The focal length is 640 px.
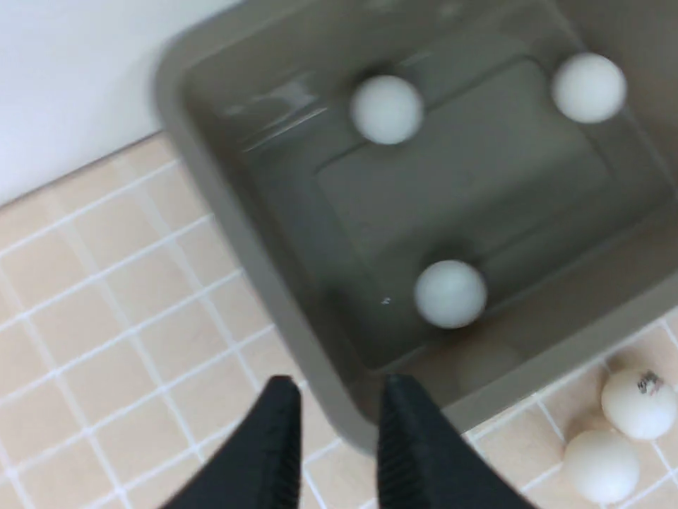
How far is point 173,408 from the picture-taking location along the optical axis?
37.2 cm

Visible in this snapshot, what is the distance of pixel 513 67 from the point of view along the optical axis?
1.396ft

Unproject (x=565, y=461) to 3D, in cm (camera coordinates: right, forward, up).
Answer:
(13.4, 38.0, -12.3)

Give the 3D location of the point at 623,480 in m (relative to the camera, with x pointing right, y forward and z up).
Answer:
(0.155, 0.349, -0.123)

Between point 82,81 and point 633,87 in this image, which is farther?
point 633,87

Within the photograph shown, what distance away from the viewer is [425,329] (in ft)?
1.284

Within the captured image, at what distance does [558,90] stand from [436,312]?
0.556ft

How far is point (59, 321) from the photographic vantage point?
1.230ft

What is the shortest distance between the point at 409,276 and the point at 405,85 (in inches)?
4.56

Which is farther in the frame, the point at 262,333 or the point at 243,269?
the point at 262,333

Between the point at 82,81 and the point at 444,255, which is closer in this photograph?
the point at 82,81

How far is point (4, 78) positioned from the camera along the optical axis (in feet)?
0.943

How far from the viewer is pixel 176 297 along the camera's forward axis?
38.3 centimetres

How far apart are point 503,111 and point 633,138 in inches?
3.46

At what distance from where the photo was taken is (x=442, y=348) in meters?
0.385

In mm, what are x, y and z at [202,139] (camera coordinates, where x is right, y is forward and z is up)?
(-68, 316, 57)

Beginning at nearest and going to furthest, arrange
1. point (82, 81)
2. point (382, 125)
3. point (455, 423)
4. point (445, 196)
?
1. point (455, 423)
2. point (82, 81)
3. point (382, 125)
4. point (445, 196)

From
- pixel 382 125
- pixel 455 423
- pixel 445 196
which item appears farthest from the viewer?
pixel 445 196

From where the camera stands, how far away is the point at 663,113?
1.380 feet

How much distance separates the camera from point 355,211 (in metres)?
0.400

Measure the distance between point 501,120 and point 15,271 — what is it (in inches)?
12.44

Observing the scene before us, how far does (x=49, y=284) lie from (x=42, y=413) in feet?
0.245

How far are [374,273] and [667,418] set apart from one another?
18.2 cm
